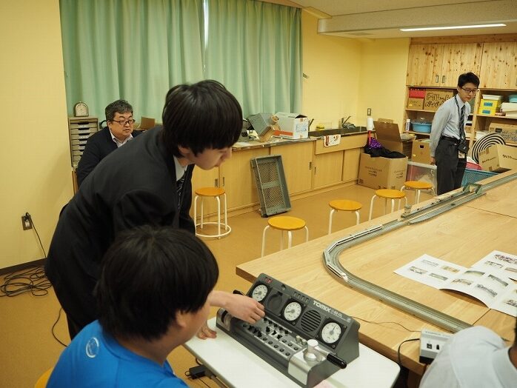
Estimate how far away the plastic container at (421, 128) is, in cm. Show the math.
Opposite edges: (411, 126), (431, 128)
Real size ~ 29.1 cm
Size in pixels = sqrt((431 - 411)**2 + (128 - 126)**2) = 20 px
Focal length ~ 420 px
Depth = focal length * real size / size in pixels = 420 * 29.1 / 20 = 611.1 cm
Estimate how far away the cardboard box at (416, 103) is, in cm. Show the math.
Opposite edges: (407, 103), (423, 103)
Real size ~ 25.1 cm
Size in pixels = 423 - 407 = 16 px
Depth = focal length * real size / size in pixels = 420 * 25.1 / 16 = 658.9 cm
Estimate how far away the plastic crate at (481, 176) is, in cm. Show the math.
Opposite edges: (461, 183), (497, 173)
Real size ~ 40.7 cm
Size in pixels = sqrt((497 - 461)**2 + (183 - 173)**2) = 37 px
Depth = focal length * real size / size in pixels = 420 * 40.7 / 37 = 462.0 cm
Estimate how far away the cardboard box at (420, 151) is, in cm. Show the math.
Opposite edges: (421, 139), (421, 163)
Real size ~ 34.5 cm
Size in pixels = 163 - 139 = 24 px
Depth = focal length * real size / size in pixels = 420 * 34.5 / 24 = 603.8 cm
